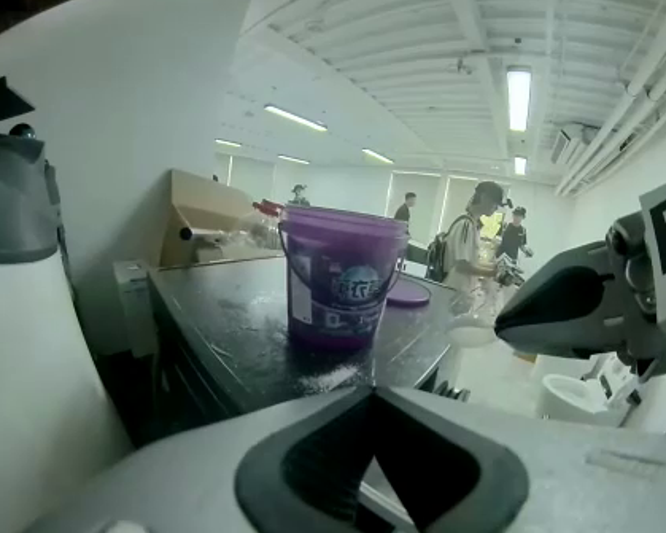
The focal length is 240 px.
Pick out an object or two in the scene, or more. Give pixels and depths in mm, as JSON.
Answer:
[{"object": "tub", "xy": [344, 287], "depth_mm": 262}]

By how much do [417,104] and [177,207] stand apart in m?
3.07

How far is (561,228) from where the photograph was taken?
306.4cm

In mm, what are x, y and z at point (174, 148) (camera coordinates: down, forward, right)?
(-622, 1125, -866)

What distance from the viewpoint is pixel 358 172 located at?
4653 mm

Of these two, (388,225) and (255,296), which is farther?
(255,296)

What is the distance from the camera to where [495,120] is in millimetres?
2181

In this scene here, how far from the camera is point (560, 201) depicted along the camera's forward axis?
3077mm

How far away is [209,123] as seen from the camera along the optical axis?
122.4cm

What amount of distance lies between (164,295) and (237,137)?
522.9 centimetres

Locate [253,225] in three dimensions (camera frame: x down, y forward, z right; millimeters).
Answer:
(-164, 943, -318)

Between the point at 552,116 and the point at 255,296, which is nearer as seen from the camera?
the point at 255,296

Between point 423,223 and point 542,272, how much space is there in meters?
4.60

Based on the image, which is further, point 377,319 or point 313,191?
point 313,191

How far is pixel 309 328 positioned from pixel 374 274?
0.10m

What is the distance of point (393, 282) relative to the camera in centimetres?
31.1

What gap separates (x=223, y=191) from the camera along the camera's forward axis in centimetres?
137.7

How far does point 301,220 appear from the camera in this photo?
0.846 feet
